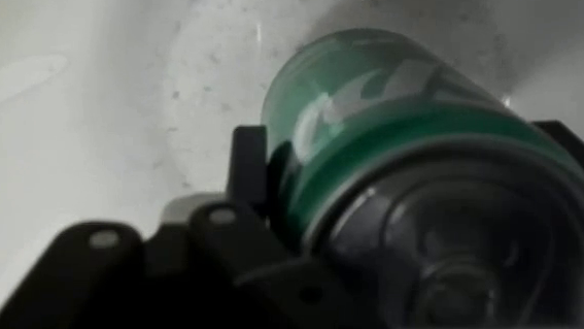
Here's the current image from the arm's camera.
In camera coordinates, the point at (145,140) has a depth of 22.5 cm.
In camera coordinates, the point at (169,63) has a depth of 21.3 cm.
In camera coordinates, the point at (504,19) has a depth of 21.8 cm.
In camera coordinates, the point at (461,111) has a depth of 13.4 cm.
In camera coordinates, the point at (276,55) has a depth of 21.6 cm.
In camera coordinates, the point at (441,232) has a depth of 13.0 cm.
